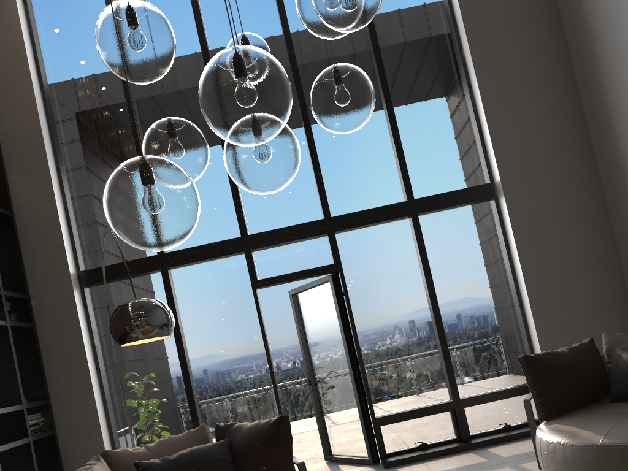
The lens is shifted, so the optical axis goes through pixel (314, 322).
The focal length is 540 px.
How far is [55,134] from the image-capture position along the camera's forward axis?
5.49 m

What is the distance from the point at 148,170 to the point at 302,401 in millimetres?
8914

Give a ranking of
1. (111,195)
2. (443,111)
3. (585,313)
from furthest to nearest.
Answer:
(443,111) → (585,313) → (111,195)

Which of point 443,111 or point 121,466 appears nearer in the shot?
point 121,466

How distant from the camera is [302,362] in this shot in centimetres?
2274

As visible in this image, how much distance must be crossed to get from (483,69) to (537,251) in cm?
187

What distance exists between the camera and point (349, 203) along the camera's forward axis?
5.50 metres

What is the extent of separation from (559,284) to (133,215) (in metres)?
4.83

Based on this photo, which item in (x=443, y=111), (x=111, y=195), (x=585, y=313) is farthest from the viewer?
(x=443, y=111)

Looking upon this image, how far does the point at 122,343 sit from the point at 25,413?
2646 millimetres

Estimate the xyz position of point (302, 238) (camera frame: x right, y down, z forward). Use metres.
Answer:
(-0.11, -0.84, 5.38)

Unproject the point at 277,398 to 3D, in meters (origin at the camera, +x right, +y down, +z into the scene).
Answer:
(-0.36, 0.75, 5.31)

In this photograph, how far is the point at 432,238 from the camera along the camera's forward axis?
5.49m

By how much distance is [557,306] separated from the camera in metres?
5.18

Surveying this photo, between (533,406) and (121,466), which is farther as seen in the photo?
(533,406)

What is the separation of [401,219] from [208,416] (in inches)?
110

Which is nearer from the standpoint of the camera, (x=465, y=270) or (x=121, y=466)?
(x=121, y=466)

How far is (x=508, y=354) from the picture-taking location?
5430mm

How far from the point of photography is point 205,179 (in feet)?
18.1

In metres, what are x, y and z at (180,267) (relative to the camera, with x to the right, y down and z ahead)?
(-1.36, -0.57, 5.45)

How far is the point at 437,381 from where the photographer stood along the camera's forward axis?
542cm

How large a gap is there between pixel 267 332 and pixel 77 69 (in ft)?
57.9

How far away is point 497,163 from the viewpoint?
206 inches
